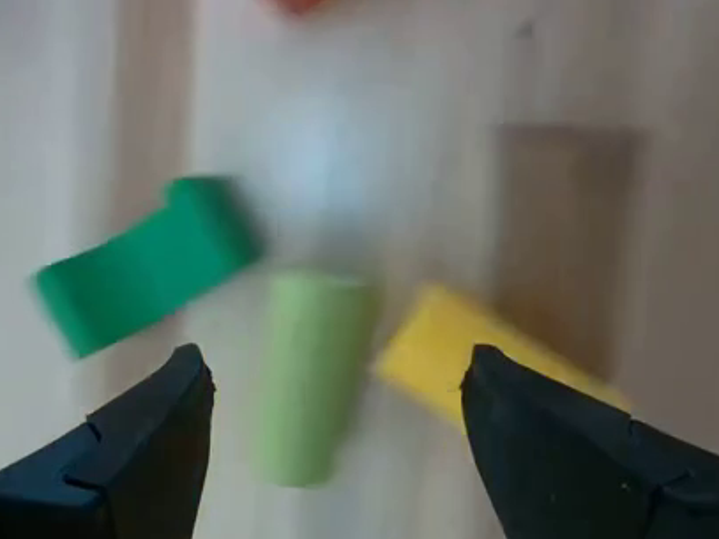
- If you edit the photo so the dark green arch at 142,269 and the light green cylinder at 308,375 trade places, would the dark green arch at 142,269 then be on the left or right of the light green cylinder at 308,375? Return JSON.
- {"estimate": "right"}
- Would a robot that believes the light green cylinder at 308,375 is further right than the dark green arch at 142,269 in this view be mistaken? Return JSON.
- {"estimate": "no"}
